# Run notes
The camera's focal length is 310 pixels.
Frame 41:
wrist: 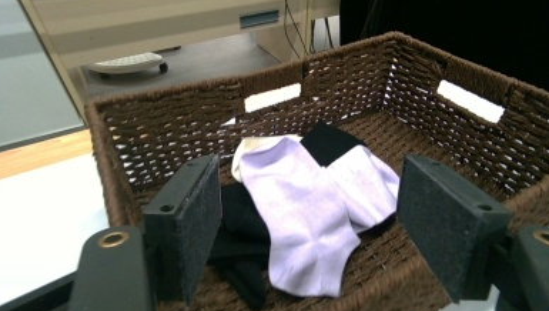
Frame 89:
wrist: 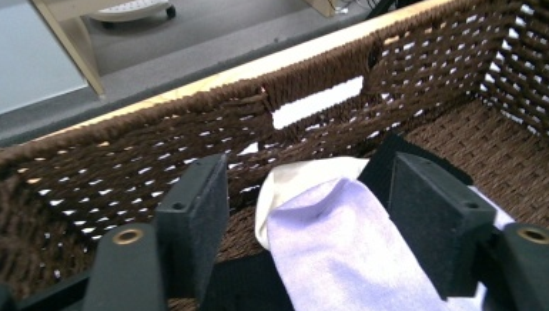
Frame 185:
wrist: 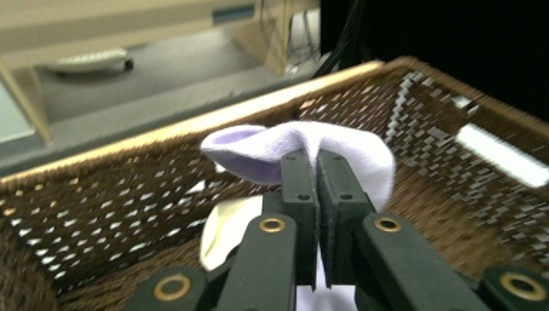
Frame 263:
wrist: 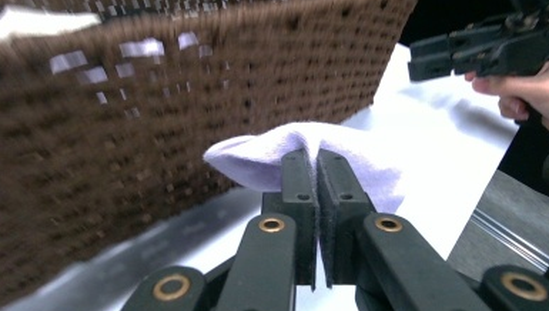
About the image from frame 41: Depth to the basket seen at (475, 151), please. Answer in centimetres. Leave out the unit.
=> 36.4
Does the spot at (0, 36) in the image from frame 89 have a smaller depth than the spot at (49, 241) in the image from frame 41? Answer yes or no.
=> no
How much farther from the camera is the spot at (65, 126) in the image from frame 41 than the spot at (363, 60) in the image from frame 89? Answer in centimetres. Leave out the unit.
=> 119.5
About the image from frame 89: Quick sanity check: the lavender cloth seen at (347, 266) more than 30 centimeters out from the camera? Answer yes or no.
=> no
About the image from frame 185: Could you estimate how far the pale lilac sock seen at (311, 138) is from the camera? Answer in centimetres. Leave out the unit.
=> 11.7
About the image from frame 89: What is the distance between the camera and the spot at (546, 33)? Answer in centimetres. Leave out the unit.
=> 23.9
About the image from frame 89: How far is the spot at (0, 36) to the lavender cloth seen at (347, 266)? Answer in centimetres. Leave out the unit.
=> 139.9
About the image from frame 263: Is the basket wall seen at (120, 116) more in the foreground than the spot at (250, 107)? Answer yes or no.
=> yes
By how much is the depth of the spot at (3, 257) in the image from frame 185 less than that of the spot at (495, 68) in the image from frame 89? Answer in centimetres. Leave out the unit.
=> 10.4
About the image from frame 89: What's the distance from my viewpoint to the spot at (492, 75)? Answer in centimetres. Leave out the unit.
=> 28.9
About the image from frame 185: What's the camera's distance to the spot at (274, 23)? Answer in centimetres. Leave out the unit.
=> 165.2
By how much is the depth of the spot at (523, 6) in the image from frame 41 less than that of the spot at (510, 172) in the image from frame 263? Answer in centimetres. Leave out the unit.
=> 16.3
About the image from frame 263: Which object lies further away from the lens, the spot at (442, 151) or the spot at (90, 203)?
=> spot at (442, 151)
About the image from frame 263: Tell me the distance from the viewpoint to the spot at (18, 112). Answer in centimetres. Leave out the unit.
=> 9.6
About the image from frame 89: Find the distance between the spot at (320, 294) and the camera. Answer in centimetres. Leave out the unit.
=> 18.2
